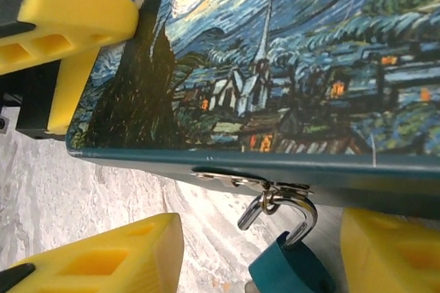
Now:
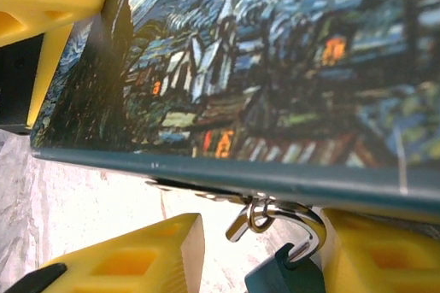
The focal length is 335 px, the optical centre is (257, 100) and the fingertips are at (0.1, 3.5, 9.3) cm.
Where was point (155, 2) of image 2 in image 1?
[195, 37]
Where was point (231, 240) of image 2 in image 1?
[242, 228]
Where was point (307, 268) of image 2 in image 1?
[300, 247]
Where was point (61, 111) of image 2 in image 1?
[102, 118]
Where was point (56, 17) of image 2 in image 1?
[98, 39]
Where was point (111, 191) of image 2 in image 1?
[110, 194]
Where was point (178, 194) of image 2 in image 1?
[180, 193]
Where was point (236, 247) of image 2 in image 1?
[242, 234]
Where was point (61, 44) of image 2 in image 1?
[90, 61]
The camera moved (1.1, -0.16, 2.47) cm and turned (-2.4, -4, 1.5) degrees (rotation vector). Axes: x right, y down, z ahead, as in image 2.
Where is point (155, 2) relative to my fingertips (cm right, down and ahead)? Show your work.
Same point in image 1: (195, 37)
Lens distortion: small
Corrected for the turn = (195, 37) rotated by (2.4, 4, -1.5) degrees = (217, 24)
Disparity in x = 217 - 155 = 62 px
Pixels from centre = 217 - 257 = -40 px
Depth = (focal length × move right - pixels from centre × move ahead) / disparity = (335 × 1.1 - (-40) × 2.47) / 62 = (368.5 - (-98.8)) / 62 = 467.3 / 62 = 7.5 cm
Right of the camera = (x - centre x) × depth / focal length = (155 - 257) × 7.5 / 335 = -2.3 cm
Down from the camera = (y - centre y) × depth / focal length = (2 - 100) × 7.5 / 335 = -2.2 cm
From the fingertips = (right, down, depth) - fingertips = (-2.3, -2.2, 7.5) - (0.1, 3.5, 9.3) = (-2.4, -5.7, -1.8) cm
Between the fingers? no
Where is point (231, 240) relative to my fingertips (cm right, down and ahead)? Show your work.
Same point in image 1: (242, 228)
Lens distortion: small
Corrected for the turn = (242, 228) rotated by (2.4, 4, -1.5) degrees = (269, 212)
Disparity in x = 269 - 231 = 38 px
Pixels from centre = 269 - 257 = 12 px
Depth = (focal length × move right - pixels from centre × move ahead) / disparity = (335 × 1.1 - 12 × 2.47) / 38 = (368.5 - 29.64) / 38 = 338.86 / 38 = 8.9 cm
Right of the camera = (x - centre x) × depth / focal length = (231 - 257) × 8.9 / 335 = -0.7 cm
Down from the camera = (y - centre y) × depth / focal length = (240 - 100) × 8.9 / 335 = 3.7 cm
From the fingertips = (right, down, depth) - fingertips = (-0.7, 3.7, 8.9) - (0.1, 3.5, 9.3) = (-0.8, 0.2, -0.4) cm
Between the fingers? yes
